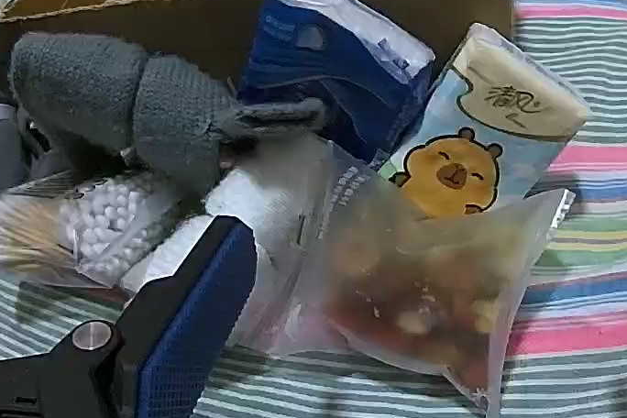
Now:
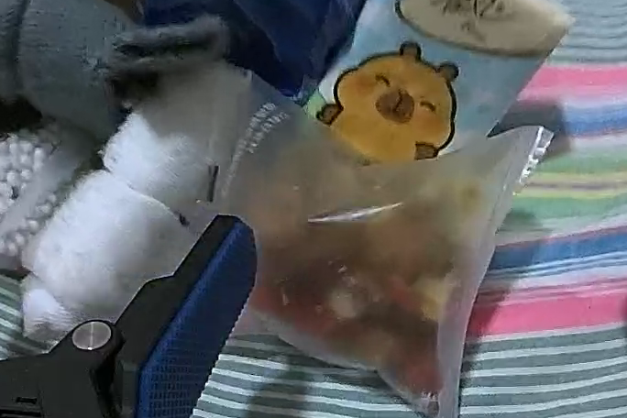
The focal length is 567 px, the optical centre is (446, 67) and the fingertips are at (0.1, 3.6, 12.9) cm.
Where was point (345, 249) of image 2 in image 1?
[420, 278]
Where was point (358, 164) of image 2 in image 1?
[421, 218]
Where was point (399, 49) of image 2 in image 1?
[458, 132]
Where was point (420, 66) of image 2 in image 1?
[473, 146]
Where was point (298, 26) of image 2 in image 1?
[378, 111]
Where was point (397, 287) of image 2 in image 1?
[458, 308]
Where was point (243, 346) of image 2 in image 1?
[320, 362]
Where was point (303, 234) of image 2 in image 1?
[379, 268]
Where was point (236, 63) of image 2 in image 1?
[321, 135]
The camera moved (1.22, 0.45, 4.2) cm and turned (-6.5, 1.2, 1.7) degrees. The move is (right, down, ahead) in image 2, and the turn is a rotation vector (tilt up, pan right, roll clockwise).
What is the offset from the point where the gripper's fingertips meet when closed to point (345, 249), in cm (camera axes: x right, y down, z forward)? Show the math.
Same point in image 1: (420, 278)
Lens distortion: small
Corrected for the turn = (420, 278) rotated by (6.5, -1.2, -1.7) degrees = (414, 208)
Shift in x = 414 - 345 = 69 px
Pixels from centre = 414 - 446 = -32 px
Depth = (focal length · move right - pixels from centre · move ahead) / shift = (567 · 1.22 - (-32) · 4.2) / 69 = (691.74 - (-134.4)) / 69 = 826.14 / 69 = 12.0 cm
Right of the camera ≈ -2.3 cm
Down from the camera ≈ 4.1 cm
From the fingertips = (right, down, depth) - fingertips = (-2.3, 4.1, 12.0) - (0.1, 3.6, 12.9) = (-2.4, 0.5, -0.9) cm
Between the fingers? maybe
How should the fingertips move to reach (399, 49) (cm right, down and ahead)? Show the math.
Same point in image 1: (458, 132)
Lens distortion: small
Corrected for the turn = (458, 132) rotated by (6.5, -1.2, -1.7) degrees = (447, 67)
Shift in x = 447 - 399 = 48 px
Pixels from centre = 447 - 446 = 1 px
Depth = (focal length · move right - pixels from centre · move ahead) / shift = (567 · 1.22 - 1 · 4.2) / 48 = (691.74 - 4.2) / 48 = 687.54 / 48 = 14.3 cm
Right of the camera = (x - centre x) · depth / focal length = (399 - 446) · 14.3 / 567 = -1.2 cm
Down from the camera = (y - centre y) · depth / focal length = (49 - 67) · 14.3 / 567 = -0.5 cm
From the fingertips = (right, down, depth) - fingertips = (-1.2, -0.5, 14.3) - (0.1, 3.6, 12.9) = (-1.3, -4.1, 1.4) cm
Between the fingers? no
